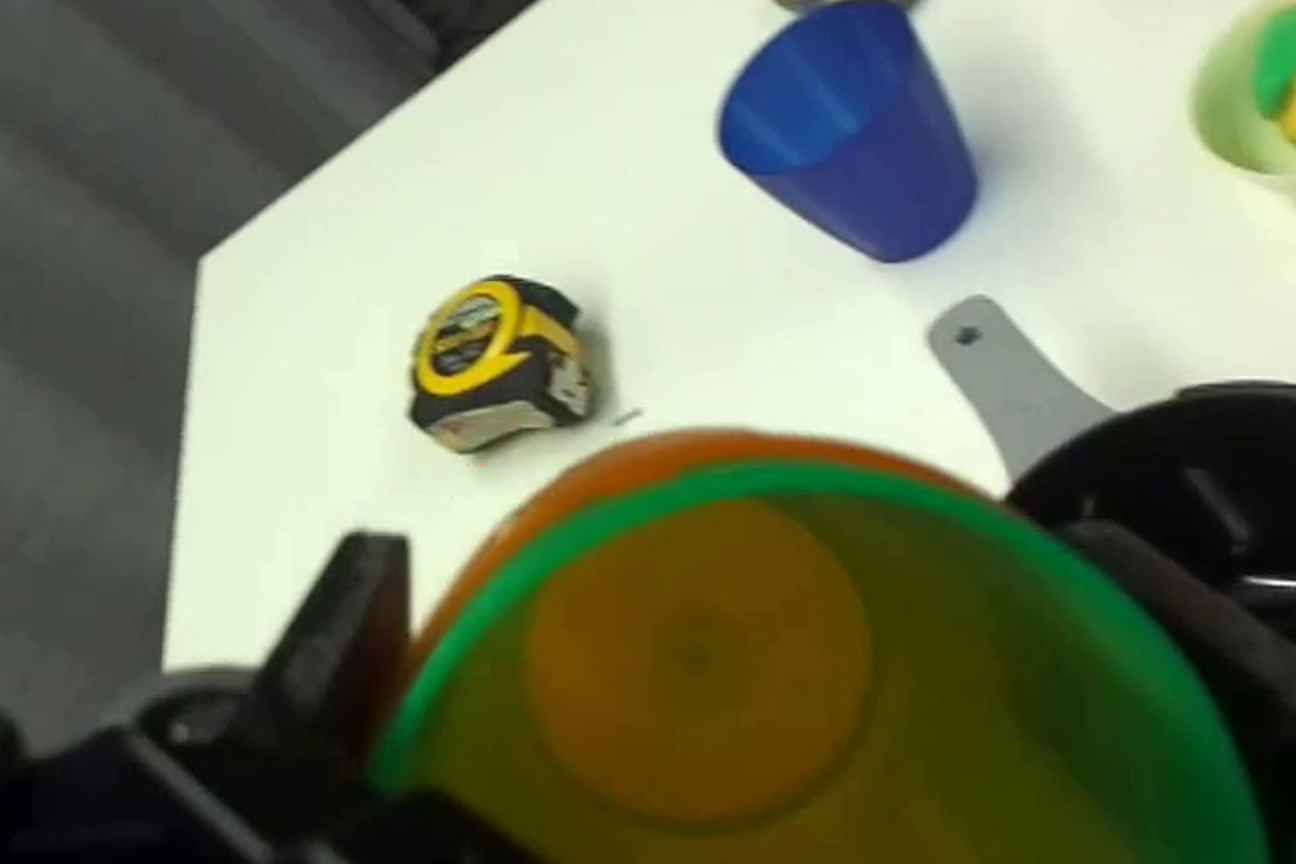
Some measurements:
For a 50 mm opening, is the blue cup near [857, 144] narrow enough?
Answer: No.
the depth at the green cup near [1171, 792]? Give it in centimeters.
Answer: 14.0 cm.
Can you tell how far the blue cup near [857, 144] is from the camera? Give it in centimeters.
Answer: 51.2 cm.
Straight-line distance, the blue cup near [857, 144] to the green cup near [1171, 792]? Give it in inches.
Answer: 15.7 in.
